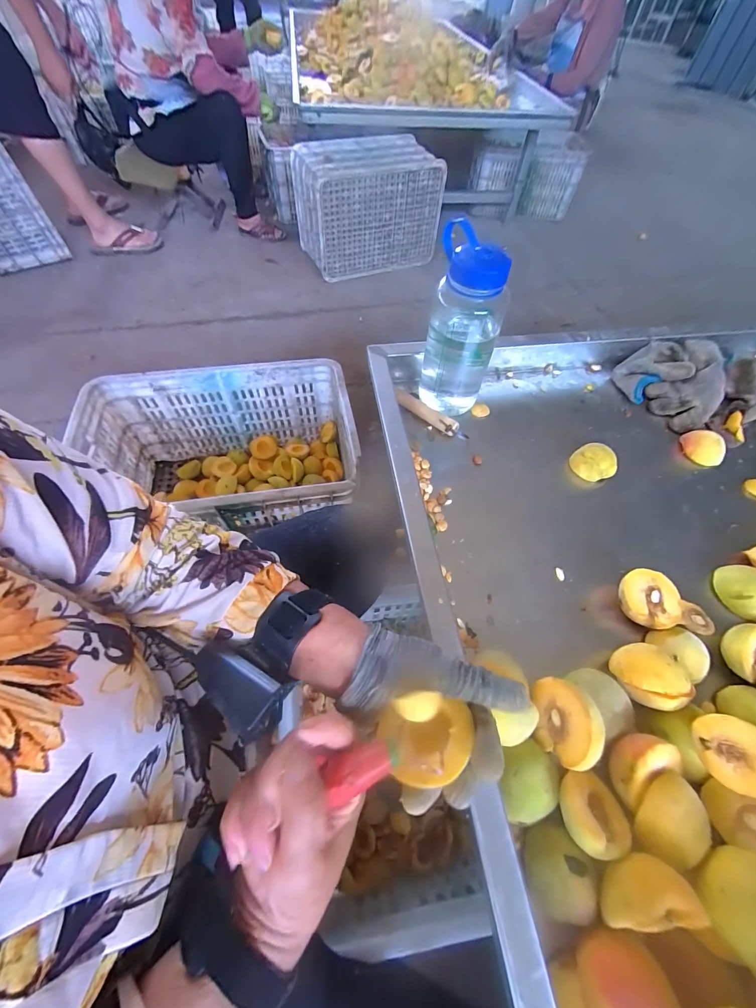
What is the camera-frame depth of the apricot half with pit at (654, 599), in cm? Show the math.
Edge pixels: (618, 600), (683, 600)
Actual span across the view ~ 7.3 cm
Apparent span = 683 - 618 = 65 px
Focal length ~ 350 px
Distance = focal length * actual span / apparent span = 350 * 7.3 / 65 = 39.3 cm
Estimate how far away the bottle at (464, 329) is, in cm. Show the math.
Edge pixels: (468, 220), (438, 412)
Actual span across the view ~ 26.4 cm
Apparent span = sqrt((468 - 438)**2 + (412 - 220)**2) = 194 px
Distance = focal length * actual span / apparent span = 350 * 26.4 / 194 = 47.6 cm
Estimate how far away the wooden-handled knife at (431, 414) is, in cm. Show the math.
Edge pixels: (395, 395), (468, 439)
Actual span across the view ~ 12.7 cm
Apparent span = sqrt((468 - 395)**2 + (439 - 395)**2) = 85 px
Distance = focal length * actual span / apparent span = 350 * 12.7 / 85 = 52.3 cm
